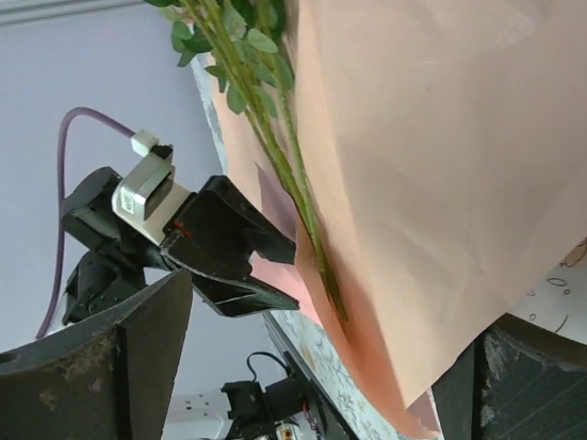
Operator: Pixel column 544, row 111 — depth, in cm? Return JSON.
Robot: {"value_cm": 12.2}
Operator: With pixel column 579, row 337 as zero, what's the depth of pixel column 137, row 111, in cm? Return JSON.
Robot: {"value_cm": 75.0}
Operator: What distance separates pixel column 263, row 362 from the camera, in cm? Return JSON.
Robot: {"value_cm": 103.5}
Operator: Who's farther from the camera here, pixel column 43, row 239 or pixel column 378, row 418? Return JSON.
Robot: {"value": "pixel column 43, row 239"}
Operator: Please report the distance between the lens and pixel column 258, row 339. I need it in cm. Return JSON.
Robot: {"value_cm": 103.0}
